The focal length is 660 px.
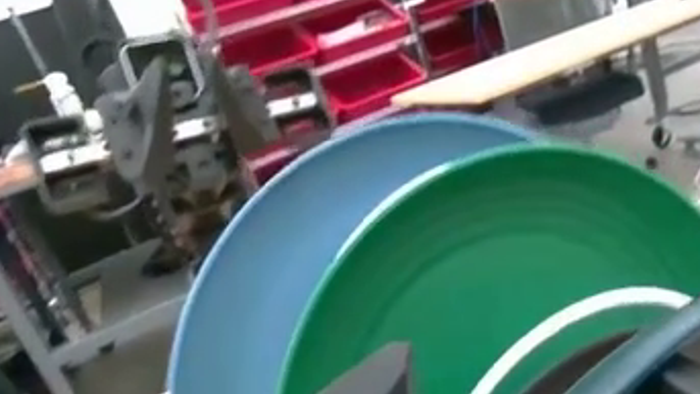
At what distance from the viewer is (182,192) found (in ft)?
1.520

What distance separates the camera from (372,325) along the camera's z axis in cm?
26.4

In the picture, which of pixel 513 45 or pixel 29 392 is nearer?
pixel 29 392

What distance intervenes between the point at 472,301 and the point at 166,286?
242.6 cm

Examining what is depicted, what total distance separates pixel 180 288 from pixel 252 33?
150.3 cm

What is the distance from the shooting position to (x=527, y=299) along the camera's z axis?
277mm

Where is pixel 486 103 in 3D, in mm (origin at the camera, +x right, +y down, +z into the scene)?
(436, -296, 2059)

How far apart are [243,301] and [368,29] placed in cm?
347.2

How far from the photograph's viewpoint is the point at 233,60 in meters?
3.433

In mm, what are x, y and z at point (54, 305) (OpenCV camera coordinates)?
(-1112, 422, 2704)

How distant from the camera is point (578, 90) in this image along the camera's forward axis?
2725 millimetres

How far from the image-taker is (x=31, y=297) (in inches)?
96.32

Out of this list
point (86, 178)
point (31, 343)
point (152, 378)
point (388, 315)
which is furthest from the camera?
point (152, 378)

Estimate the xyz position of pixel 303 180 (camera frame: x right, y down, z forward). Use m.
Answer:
(-0.020, -0.007, 0.306)

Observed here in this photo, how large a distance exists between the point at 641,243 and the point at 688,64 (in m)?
3.550

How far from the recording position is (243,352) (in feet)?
0.956

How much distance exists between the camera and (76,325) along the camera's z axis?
2.503 meters

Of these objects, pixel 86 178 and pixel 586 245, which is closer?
pixel 586 245

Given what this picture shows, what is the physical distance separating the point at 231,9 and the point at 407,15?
3.096 feet

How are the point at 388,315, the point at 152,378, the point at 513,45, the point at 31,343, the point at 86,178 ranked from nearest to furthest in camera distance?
the point at 388,315 < the point at 86,178 < the point at 31,343 < the point at 152,378 < the point at 513,45

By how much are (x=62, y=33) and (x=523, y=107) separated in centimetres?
245.5

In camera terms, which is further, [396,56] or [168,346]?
[396,56]

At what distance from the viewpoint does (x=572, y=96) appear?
2.712m
